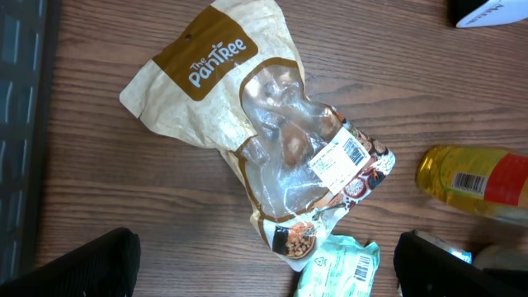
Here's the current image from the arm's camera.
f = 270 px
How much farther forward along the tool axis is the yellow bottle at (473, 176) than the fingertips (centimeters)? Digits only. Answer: 12.5
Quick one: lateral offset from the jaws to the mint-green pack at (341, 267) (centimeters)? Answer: right: 7.5
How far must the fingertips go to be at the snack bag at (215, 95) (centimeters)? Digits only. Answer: 13.3
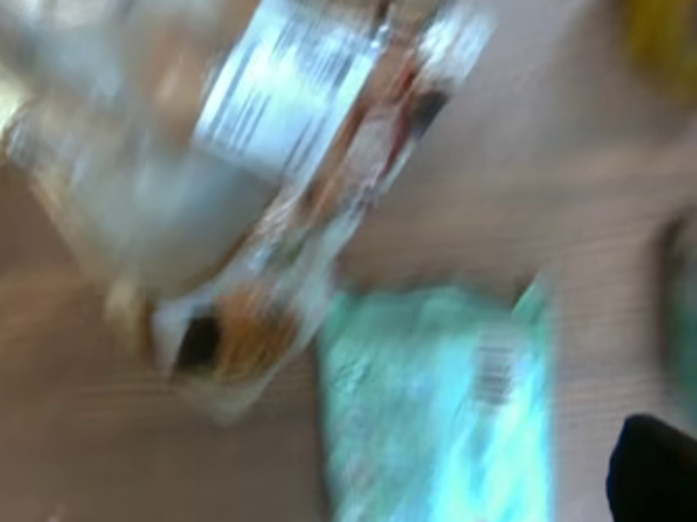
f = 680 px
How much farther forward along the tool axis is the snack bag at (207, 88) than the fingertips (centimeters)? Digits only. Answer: 13.3
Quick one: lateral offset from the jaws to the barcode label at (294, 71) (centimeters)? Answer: right: 0.4
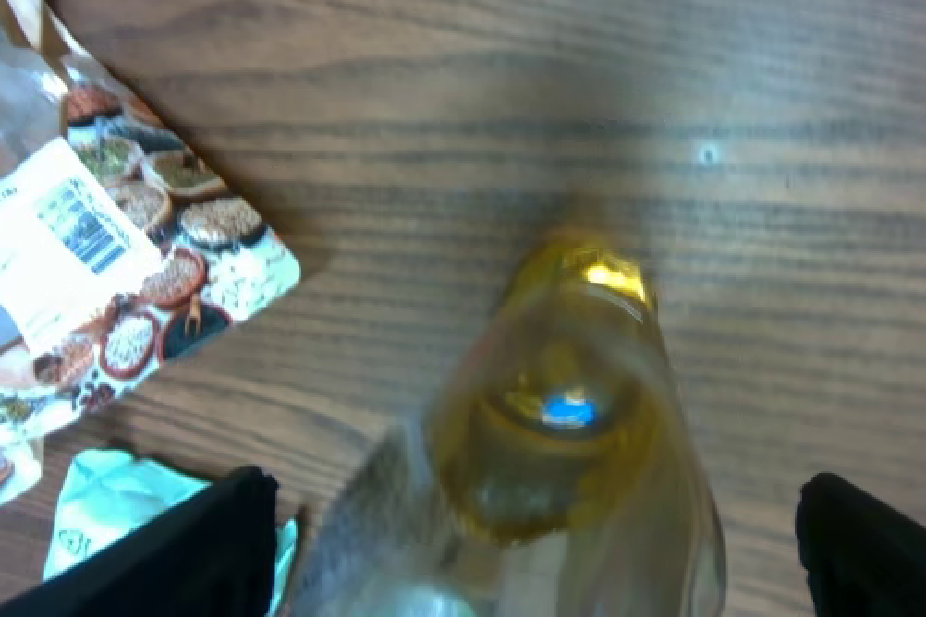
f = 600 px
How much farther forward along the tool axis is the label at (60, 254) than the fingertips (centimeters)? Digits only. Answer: 7.2
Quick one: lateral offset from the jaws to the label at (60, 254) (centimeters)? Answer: left: 13.0
